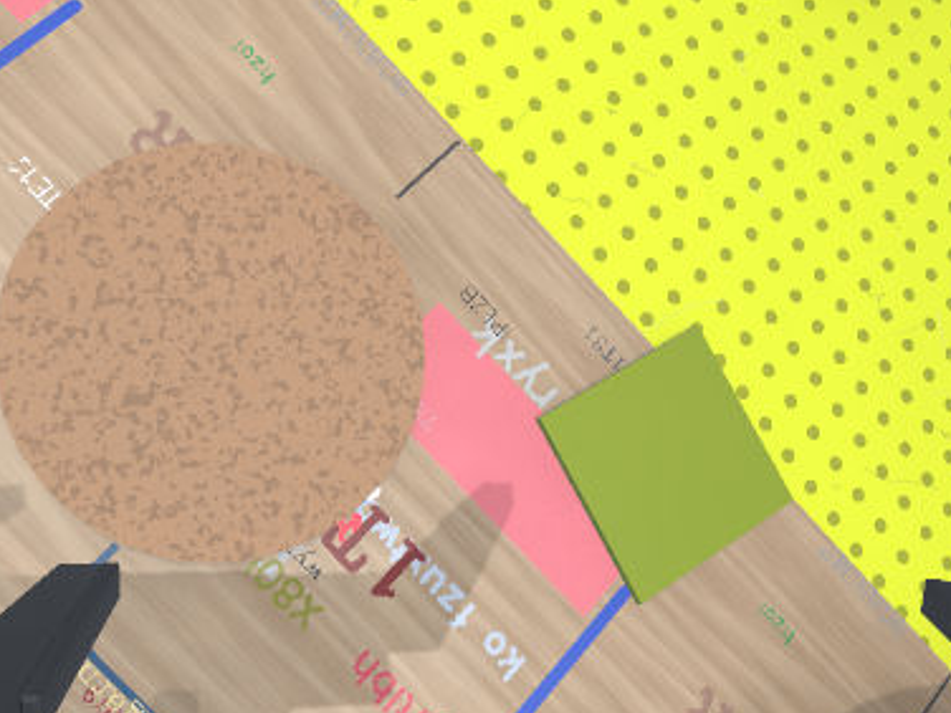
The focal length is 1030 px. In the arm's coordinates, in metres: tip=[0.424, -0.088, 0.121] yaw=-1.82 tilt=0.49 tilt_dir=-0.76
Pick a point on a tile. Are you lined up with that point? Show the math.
Tile: pixel (666, 463)
Where the gripper would land: (339, 562)
Error right in the picture ≈ 0.084 m
Error up in the picture ≈ 0.026 m
Picture right, in the arm's axes = (cos(yaw), sin(yaw)) = (cos(-1.82), sin(-1.82)) = (-0.247, -0.969)
Picture up, in the arm's axes = (-sin(yaw), cos(yaw)) = (0.969, -0.247)
Move = error right × picture right + error up × picture up = 0.084 × (-0.247, -0.969) + 0.026 × (0.969, -0.247) = (0.004, -0.088) m
New position = tip + move = (0.424, -0.088) + (0.004, -0.088) = (0.428, -0.176) m
Distance to move = √(0.004² + (-0.088)²) = 0.088 m
Lined up (within 0.02 m)? 0.088 ≥ 0.02, so no
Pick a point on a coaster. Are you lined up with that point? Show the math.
Coaster: pixel (208, 352)
Where the gripper would land: (339, 562)
Error right in the picture ≈ -0.034 m
Error up in the picture ≈ 0.047 m
Picture right, in the arm's axes = (cos(yaw), sin(yaw)) = (cos(-1.82), sin(-1.82)) = (-0.247, -0.969)
Picture up, in the arm's axes = (-sin(yaw), cos(yaw)) = (0.969, -0.247)
Move = error right × picture right + error up × picture up = -0.034 × (-0.247, -0.969) + 0.047 × (0.969, -0.247) = (0.054, 0.021) m
New position = tip + move = (0.424, -0.088) + (0.054, 0.021) = (0.478, -0.067) m
Distance to move = √(0.054² + 0.021²) = 0.058 m
Lined up (within 0.02 m)? 0.058 ≥ 0.02, so no
